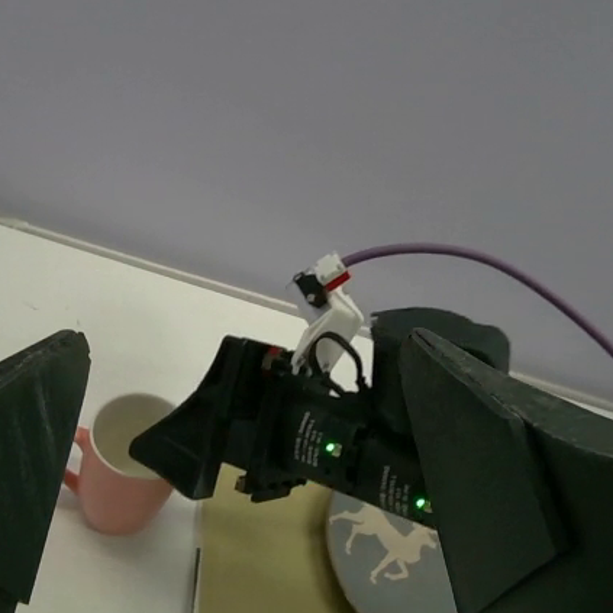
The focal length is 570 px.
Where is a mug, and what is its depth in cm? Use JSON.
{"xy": [122, 494], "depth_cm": 42.2}
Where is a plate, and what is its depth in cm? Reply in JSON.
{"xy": [386, 558], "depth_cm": 53.8}
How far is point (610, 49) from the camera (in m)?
0.625
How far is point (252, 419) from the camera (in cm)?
35.6
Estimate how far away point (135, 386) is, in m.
0.602
